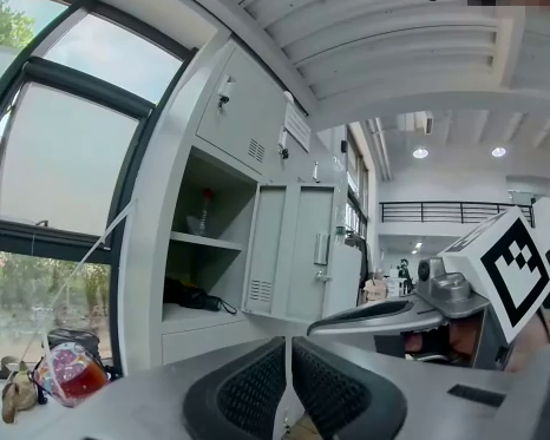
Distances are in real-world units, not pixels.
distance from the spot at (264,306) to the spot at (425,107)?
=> 204.6 centimetres or so.
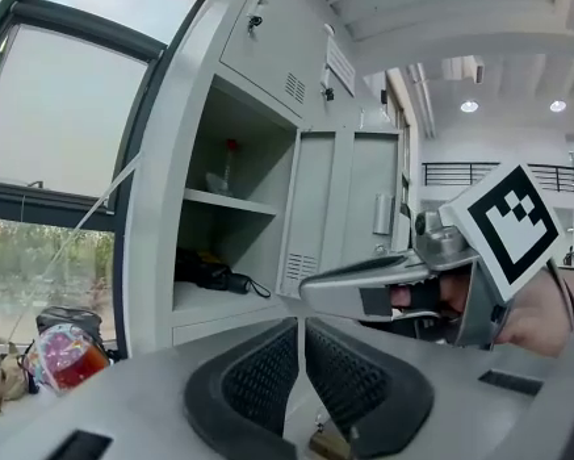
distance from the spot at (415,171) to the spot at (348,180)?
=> 663.9 centimetres or so.
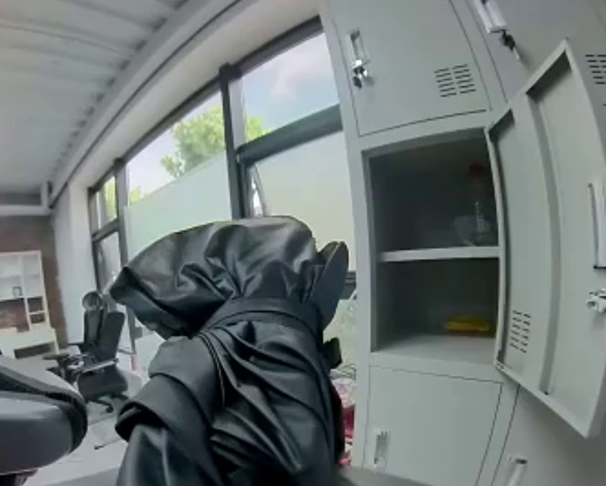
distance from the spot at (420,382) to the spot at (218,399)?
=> 54.9 centimetres or so.
